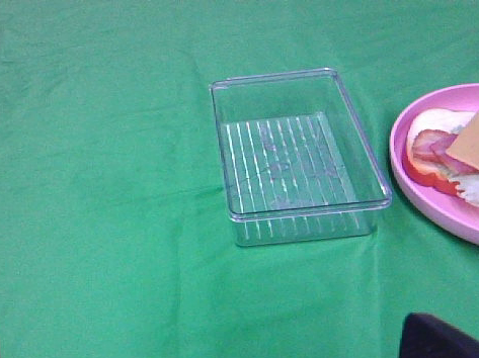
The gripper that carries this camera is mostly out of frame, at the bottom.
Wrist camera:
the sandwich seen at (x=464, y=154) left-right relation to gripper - right
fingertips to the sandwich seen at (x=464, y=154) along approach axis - 0.325 meters
